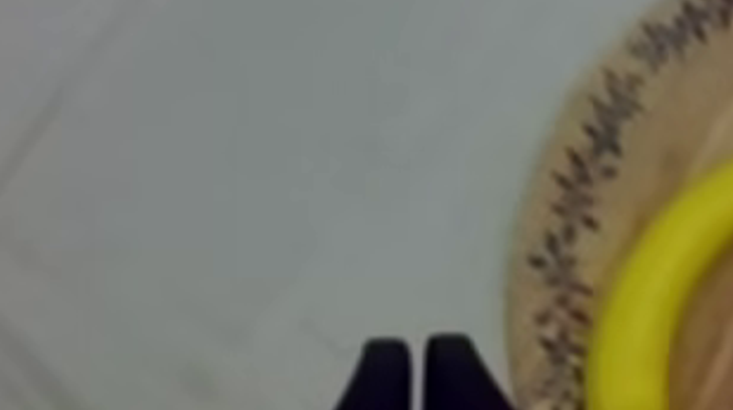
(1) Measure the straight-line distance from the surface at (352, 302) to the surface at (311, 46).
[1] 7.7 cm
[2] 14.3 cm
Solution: 2
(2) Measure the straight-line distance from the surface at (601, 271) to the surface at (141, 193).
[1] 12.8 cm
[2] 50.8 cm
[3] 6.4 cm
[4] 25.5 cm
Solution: 4
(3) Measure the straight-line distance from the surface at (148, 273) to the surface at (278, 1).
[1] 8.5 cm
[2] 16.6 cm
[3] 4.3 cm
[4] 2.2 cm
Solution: 2
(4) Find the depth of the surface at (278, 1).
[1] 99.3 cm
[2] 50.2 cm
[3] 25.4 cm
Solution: 2
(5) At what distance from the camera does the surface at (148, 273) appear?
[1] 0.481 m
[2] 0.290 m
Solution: 1
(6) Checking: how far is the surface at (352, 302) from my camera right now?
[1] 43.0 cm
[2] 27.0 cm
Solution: 1
